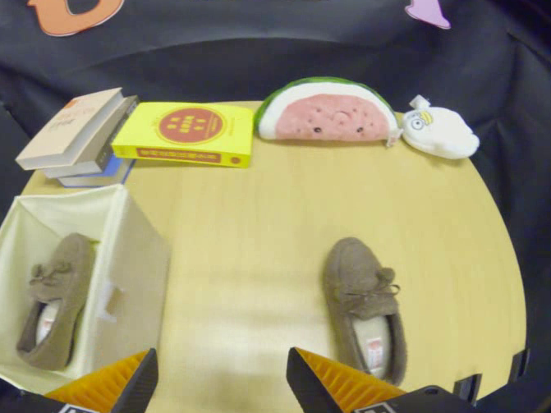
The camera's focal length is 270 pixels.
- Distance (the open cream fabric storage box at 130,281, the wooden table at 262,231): 22.4 centimetres
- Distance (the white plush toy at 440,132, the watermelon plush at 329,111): 28.0 centimetres
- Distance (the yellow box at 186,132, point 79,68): 54.9 centimetres
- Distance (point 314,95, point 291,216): 27.2 centimetres
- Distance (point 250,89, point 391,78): 46.5 centimetres
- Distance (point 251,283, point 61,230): 30.3 centimetres
